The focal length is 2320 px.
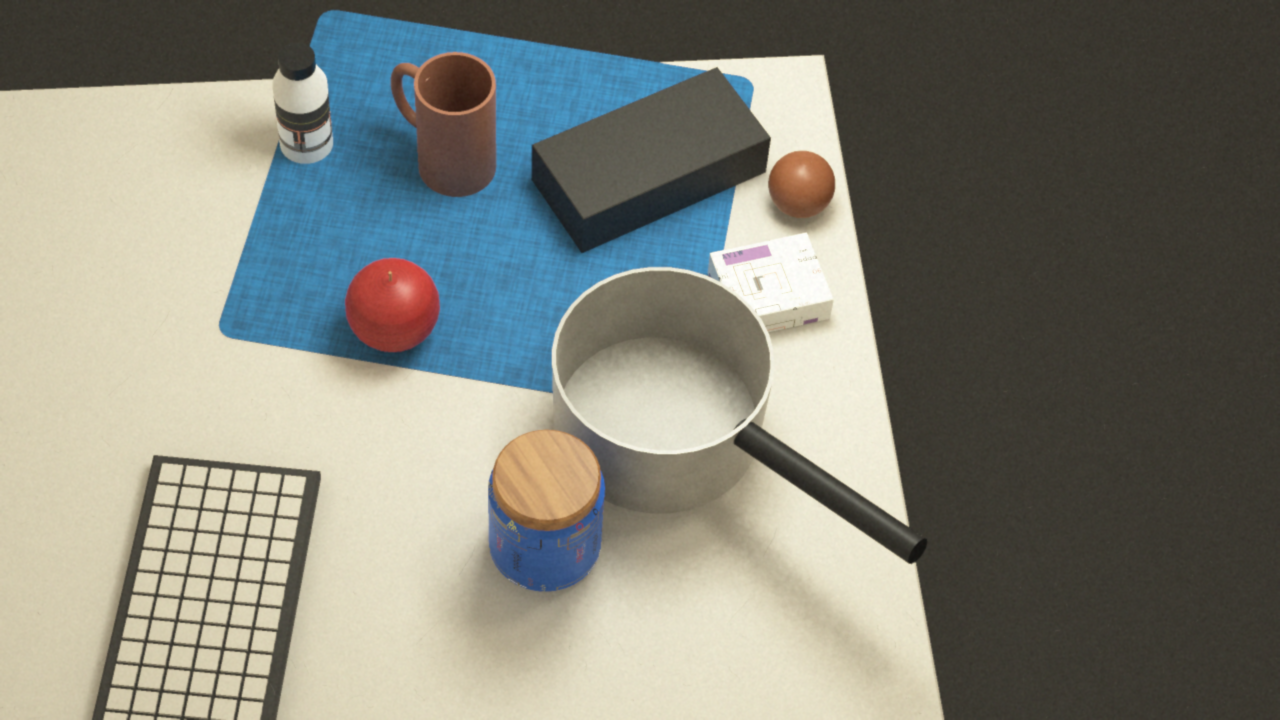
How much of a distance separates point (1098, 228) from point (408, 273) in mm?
1192

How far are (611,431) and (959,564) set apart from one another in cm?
78.8

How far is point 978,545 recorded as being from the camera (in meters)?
2.522

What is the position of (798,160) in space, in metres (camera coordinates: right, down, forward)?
(0.132, -0.166, 1.924)

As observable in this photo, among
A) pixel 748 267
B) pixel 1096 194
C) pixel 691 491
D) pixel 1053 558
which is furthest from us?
pixel 1096 194

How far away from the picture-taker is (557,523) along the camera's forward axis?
5.482 feet

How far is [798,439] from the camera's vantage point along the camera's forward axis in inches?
72.52

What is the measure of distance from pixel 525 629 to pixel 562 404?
17.1 cm

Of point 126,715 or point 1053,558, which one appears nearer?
point 126,715

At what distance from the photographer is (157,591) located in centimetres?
172.7

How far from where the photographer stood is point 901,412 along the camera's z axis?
2.611 metres

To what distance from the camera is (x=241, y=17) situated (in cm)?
288.3

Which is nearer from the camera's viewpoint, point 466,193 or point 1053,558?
point 466,193

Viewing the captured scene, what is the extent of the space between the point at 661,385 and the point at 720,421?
5.7 cm

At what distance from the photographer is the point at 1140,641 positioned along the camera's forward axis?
97.16 inches

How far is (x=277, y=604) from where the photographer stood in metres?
1.722

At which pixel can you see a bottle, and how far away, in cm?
(302,105), 190.3 cm

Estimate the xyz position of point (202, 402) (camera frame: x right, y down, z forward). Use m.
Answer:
(-0.347, 0.034, 1.835)
